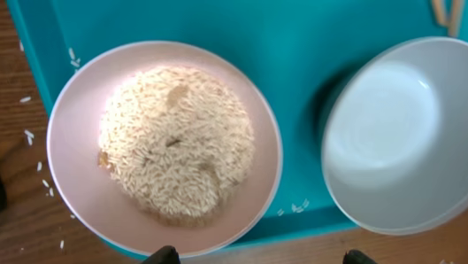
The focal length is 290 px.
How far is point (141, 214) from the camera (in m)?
0.182
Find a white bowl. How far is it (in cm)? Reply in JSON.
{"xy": [419, 125], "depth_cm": 21.9}
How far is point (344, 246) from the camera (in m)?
0.254
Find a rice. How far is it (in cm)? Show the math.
Location: (176, 137)
Edges: (115, 90), (236, 189)
Size in pixels = √((236 - 115)² + (189 - 90)²) = 156 px
Physical size ≈ 9.6 cm
Distance from the camera = focal length · physical size / size in pixels = 290 · 9.6 / 156 = 17.8 cm
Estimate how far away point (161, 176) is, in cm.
19.1
